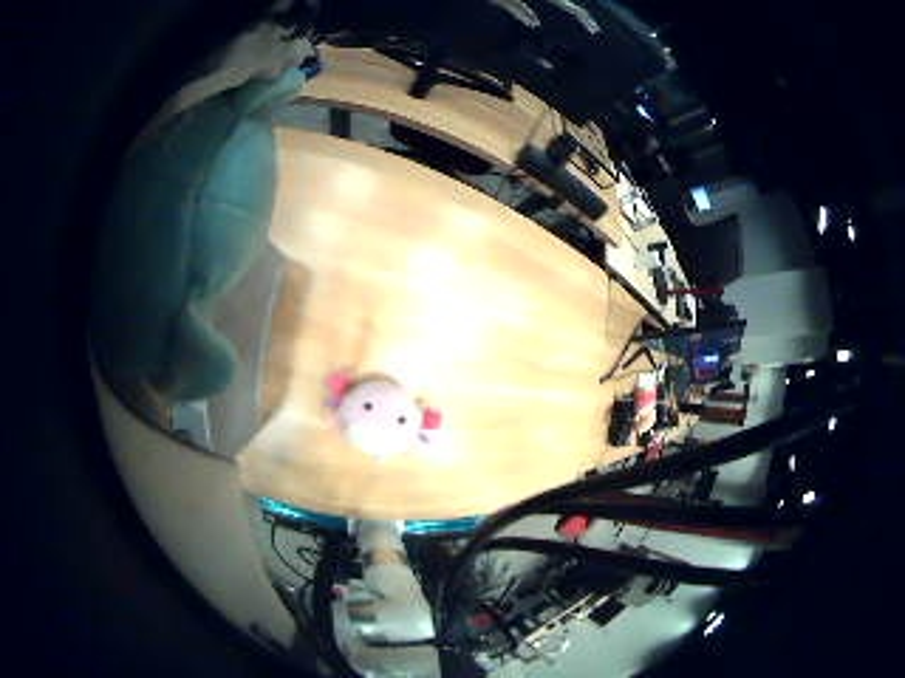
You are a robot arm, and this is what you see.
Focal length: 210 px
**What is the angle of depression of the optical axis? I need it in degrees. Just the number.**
70

